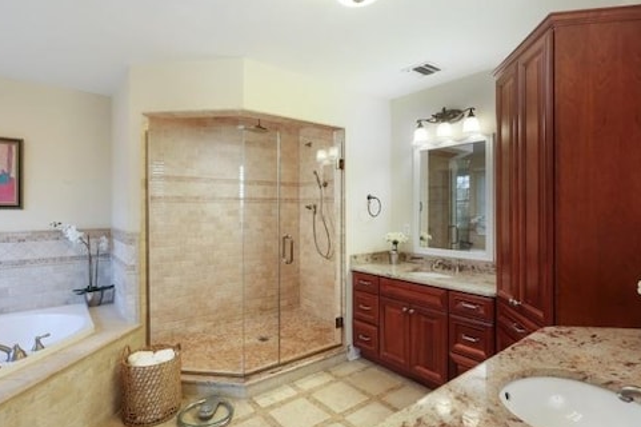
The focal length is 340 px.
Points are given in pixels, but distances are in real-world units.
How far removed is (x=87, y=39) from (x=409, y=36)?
2.13 metres

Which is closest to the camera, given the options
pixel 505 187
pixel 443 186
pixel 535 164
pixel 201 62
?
pixel 535 164

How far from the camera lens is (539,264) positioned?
5.62 ft

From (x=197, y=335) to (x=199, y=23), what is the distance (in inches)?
110

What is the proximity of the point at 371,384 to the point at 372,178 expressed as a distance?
184 centimetres

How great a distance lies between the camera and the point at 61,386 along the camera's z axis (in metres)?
1.86

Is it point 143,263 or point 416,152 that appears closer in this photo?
point 143,263

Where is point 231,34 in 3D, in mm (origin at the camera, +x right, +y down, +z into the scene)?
(-582, -1156, 2110)

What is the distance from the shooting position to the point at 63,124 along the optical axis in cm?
296

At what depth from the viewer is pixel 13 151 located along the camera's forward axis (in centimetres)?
273

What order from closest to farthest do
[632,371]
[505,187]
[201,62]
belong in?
[632,371], [505,187], [201,62]

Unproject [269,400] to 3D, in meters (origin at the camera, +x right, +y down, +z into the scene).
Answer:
(-0.38, 1.38, 2.49)

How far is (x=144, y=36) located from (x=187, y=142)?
1.33 meters

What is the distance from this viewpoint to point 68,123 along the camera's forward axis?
299cm

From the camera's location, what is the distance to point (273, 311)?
12.8 ft

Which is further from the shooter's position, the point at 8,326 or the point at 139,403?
the point at 8,326

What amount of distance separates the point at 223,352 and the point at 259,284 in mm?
992

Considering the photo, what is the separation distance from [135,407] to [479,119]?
3334 millimetres

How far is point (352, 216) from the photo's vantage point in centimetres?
324

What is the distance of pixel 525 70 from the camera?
180 cm

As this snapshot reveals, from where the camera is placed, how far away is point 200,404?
2.36 meters

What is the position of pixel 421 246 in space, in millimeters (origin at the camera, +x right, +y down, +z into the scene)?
(971, 313, 3338)

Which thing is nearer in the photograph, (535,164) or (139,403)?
(535,164)
